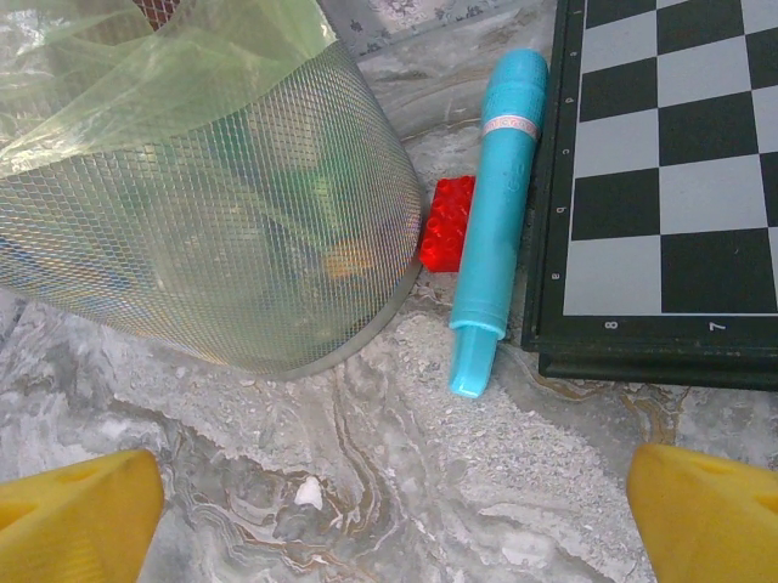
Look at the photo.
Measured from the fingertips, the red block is 23.4cm away.
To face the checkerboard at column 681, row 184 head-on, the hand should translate 13.8cm right and 2.3cm up.
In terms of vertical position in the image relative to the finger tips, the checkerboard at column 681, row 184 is further up.
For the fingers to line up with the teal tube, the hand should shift 6.2cm right.
